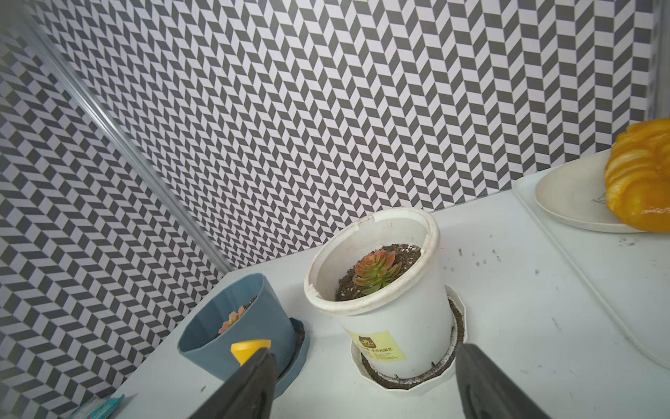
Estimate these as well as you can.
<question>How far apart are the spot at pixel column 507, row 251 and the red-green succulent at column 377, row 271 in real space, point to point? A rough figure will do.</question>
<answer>23 cm</answer>
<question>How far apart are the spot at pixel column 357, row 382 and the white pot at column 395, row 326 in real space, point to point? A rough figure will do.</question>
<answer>13 cm</answer>
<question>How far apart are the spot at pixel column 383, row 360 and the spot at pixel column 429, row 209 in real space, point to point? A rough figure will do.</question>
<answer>39 cm</answer>
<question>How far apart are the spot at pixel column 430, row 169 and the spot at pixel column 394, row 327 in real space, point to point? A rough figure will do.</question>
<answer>39 cm</answer>
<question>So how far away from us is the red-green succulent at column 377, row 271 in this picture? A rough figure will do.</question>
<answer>28 cm</answer>
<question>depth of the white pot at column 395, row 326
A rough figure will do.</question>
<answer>23 cm</answer>
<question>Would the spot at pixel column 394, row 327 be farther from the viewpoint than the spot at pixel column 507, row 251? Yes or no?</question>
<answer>No</answer>
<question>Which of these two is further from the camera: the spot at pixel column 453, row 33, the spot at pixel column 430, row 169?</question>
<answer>The spot at pixel column 430, row 169</answer>
